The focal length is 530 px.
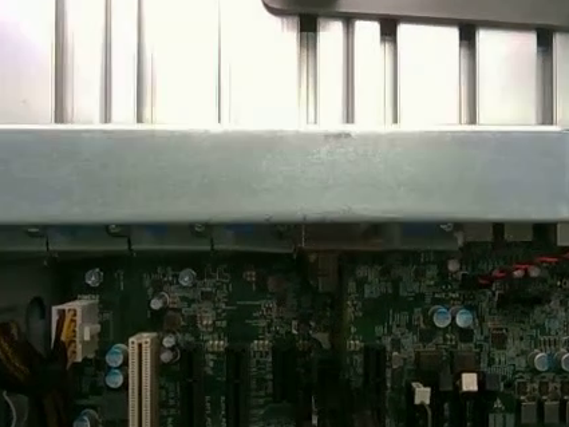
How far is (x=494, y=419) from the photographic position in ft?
0.754

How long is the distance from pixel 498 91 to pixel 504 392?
14.6 centimetres

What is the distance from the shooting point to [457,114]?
0.259 metres

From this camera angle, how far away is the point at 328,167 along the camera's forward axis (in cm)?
8.9

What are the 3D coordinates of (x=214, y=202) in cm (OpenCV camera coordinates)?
(-1.2, -0.2, 8.9)

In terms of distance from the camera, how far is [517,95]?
260mm

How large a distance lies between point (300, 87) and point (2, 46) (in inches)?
5.66

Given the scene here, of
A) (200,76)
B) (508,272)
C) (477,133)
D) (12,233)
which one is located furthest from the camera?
(200,76)

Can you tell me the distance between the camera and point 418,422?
0.219 meters

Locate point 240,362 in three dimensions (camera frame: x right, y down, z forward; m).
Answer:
(-0.019, 0.065, 0.229)

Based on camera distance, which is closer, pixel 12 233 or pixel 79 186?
pixel 79 186

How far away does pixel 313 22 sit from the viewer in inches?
10.49

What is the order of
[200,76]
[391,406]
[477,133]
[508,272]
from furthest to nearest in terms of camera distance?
[200,76] > [391,406] > [508,272] > [477,133]

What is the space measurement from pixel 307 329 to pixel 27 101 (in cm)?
17.1

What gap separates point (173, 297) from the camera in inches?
9.38

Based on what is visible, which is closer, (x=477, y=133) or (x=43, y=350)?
(x=477, y=133)

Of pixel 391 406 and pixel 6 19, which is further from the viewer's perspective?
pixel 6 19

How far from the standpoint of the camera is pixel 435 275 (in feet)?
0.773

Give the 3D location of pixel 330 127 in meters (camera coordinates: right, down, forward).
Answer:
(0.008, -0.014, 0.089)

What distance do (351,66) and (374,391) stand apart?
6.14 inches

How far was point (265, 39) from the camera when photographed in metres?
0.264

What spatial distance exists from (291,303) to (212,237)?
11.3cm

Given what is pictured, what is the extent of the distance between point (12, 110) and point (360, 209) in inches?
8.95
